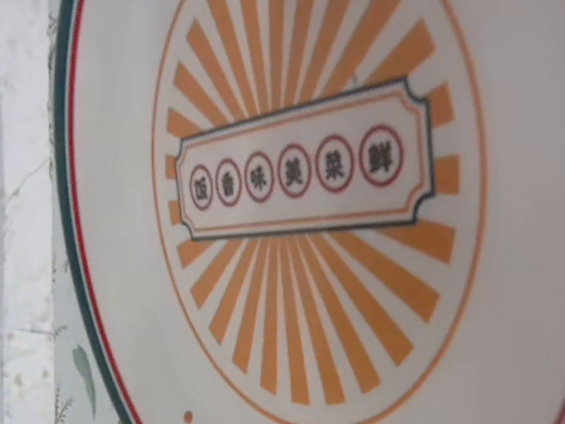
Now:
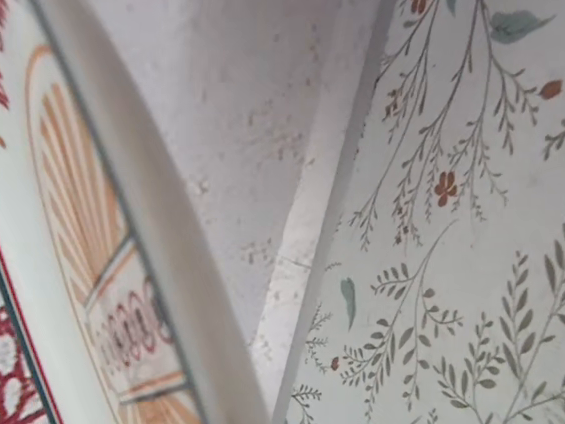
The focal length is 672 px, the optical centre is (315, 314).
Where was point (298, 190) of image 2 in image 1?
[7, 235]
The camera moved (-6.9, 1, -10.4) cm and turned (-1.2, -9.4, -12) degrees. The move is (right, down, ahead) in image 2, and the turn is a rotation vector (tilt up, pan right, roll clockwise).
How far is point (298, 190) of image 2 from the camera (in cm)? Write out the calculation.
Match in image 1: (7, 235)
Lens distortion: small, but non-square pixels can throw off triangulation
Depth ~ 43.4 cm
